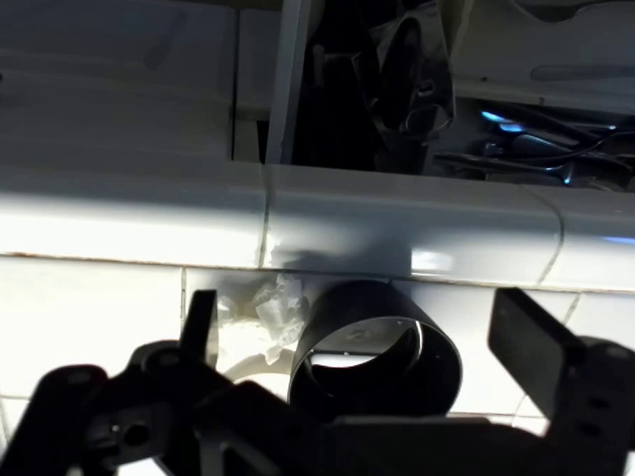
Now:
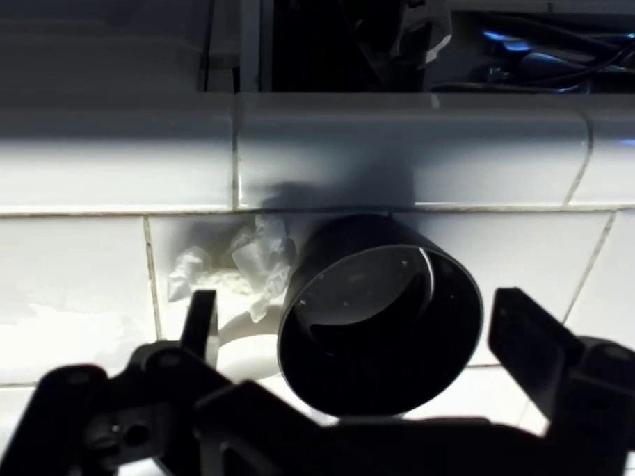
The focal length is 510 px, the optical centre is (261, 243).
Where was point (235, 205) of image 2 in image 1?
[261, 264]
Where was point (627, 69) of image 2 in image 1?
[607, 155]
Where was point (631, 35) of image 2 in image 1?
[611, 127]
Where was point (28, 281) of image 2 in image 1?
[76, 313]
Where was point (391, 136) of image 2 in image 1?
[397, 218]
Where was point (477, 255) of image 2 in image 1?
[460, 321]
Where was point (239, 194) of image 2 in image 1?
[266, 256]
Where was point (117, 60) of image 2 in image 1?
[157, 112]
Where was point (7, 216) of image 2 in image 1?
[67, 258]
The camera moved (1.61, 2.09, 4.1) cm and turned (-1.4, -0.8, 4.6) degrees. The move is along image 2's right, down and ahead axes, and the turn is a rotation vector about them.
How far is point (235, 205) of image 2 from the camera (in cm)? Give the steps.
Same point in image 1: (261, 264)
Lens distortion: small
Without the rotation = (261, 264) rotated by (1.4, 0.8, -4.6) degrees = (269, 251)
Shift in y = 251 - 205 = 46 px
Pixels from centre = 251 - 243 = 8 px
Depth = (focal length * move down - pixels from centre * move ahead) / shift = (510 * 2.09 - 8 * 4.1) / 46 = (1065.9 - 32.8) / 46 = 1033.1 / 46 = 22.5 cm
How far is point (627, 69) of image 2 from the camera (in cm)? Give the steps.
Same point in image 1: (607, 155)
Lens distortion: small
Without the rotation = (607, 155) rotated by (1.4, 0.8, -4.6) degrees = (611, 113)
Shift in y = 113 - 69 = 44 px
Pixels from centre = 113 - 243 = -130 px
Depth = (focal length * move down - pixels from centre * move ahead) / shift = (510 * 2.09 - (-130) * 4.1) / 44 = (1065.9 - (-533)) / 44 = 1598.9 / 44 = 36.3 cm
